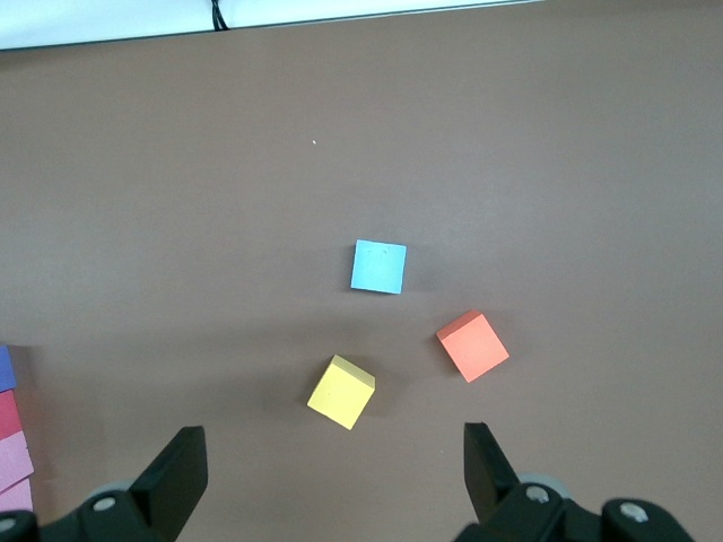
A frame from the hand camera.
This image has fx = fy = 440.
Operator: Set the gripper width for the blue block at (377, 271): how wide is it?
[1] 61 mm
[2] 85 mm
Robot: 1
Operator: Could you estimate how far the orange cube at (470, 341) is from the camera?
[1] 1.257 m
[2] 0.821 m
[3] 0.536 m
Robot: 3
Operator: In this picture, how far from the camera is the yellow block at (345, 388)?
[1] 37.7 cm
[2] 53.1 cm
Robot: 2
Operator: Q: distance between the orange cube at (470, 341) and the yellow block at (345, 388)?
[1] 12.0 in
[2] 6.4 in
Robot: 2
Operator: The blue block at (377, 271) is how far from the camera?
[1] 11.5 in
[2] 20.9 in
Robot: 2
